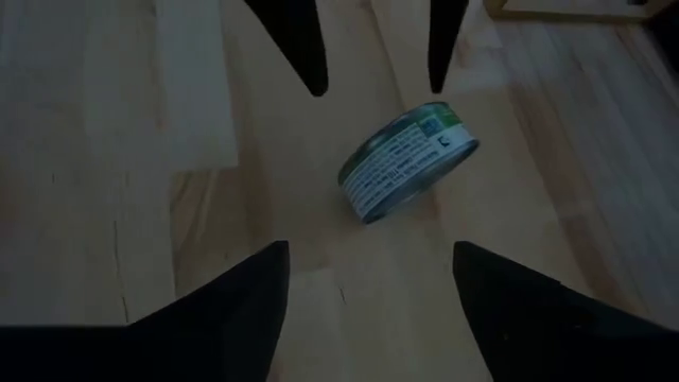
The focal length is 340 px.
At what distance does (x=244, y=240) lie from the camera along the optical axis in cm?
21.9

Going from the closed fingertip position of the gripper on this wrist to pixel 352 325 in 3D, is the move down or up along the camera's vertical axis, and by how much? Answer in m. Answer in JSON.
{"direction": "down", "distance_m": 0.065}

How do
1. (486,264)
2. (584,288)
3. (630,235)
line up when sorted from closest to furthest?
(486,264) < (584,288) < (630,235)

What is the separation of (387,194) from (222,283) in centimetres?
11.6

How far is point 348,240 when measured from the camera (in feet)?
0.773

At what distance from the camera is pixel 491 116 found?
1.023 feet

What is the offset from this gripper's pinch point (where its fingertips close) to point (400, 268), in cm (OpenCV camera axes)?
(3.0, 3.4, 12.8)

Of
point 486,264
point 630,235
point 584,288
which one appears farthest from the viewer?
point 630,235

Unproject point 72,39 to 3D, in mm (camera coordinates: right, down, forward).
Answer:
(-189, -108, 239)

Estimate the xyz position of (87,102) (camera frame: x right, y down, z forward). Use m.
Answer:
(-0.168, -0.060, 0.225)

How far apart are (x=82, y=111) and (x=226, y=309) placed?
231 mm

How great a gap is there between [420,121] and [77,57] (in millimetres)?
237

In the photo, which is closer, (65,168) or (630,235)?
(65,168)

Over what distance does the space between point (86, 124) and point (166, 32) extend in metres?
0.093

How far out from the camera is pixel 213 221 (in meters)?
0.218

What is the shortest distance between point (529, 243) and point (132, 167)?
11.57 inches

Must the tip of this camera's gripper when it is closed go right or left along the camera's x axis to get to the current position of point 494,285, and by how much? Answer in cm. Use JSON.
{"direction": "right", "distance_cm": 2.6}

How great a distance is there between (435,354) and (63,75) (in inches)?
12.13

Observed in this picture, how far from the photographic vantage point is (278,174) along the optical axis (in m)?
0.241

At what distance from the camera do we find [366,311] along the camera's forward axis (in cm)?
22.1

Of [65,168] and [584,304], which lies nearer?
[584,304]

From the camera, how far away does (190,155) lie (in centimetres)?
23.0

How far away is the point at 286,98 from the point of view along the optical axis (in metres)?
0.265

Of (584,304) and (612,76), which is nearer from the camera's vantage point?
(584,304)

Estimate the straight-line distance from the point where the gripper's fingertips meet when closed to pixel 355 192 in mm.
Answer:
79

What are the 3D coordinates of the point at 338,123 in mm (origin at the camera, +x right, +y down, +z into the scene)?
(-2, -54, 268)

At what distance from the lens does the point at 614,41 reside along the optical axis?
0.407 meters
